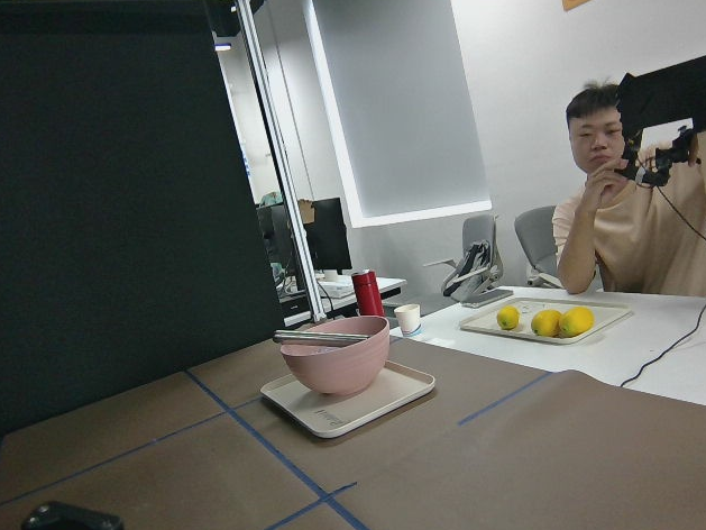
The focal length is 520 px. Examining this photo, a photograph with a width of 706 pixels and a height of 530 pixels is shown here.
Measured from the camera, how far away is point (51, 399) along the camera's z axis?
1.19m

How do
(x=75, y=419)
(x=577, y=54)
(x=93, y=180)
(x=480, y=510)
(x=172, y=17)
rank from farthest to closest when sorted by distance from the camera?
(x=577, y=54) → (x=172, y=17) → (x=93, y=180) → (x=75, y=419) → (x=480, y=510)

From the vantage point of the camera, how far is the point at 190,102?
139.3cm

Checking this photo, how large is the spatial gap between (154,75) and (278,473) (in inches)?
42.98

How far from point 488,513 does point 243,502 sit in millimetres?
302

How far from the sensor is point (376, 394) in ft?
2.85

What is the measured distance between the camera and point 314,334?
93.9 centimetres

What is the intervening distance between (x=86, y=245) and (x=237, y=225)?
0.38 meters

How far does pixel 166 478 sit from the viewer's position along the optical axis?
750mm

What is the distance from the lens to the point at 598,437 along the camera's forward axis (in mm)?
595

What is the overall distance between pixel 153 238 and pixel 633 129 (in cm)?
119.7

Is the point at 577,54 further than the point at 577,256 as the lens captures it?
Yes

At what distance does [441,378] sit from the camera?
0.87 m

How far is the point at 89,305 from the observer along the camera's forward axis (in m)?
1.24

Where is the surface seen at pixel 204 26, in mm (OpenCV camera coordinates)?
(-406, -655, 1424)

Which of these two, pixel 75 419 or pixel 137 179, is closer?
pixel 75 419

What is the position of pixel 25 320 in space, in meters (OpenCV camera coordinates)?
(-0.743, 0.126, 1.177)

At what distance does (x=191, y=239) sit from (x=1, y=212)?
16.63 inches

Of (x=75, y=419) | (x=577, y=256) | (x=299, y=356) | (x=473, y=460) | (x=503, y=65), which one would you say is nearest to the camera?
(x=473, y=460)

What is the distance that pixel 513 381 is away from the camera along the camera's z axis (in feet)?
2.62

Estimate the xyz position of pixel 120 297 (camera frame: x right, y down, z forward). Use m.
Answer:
(-0.573, 0.079, 1.282)

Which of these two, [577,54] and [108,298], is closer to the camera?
[108,298]

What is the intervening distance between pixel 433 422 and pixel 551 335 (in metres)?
0.61
